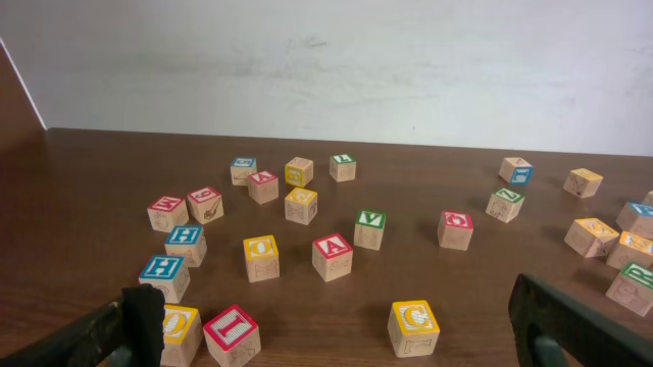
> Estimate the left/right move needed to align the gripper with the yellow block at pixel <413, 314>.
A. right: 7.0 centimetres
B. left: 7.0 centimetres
A
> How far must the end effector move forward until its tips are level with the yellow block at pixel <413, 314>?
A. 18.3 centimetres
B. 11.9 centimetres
B
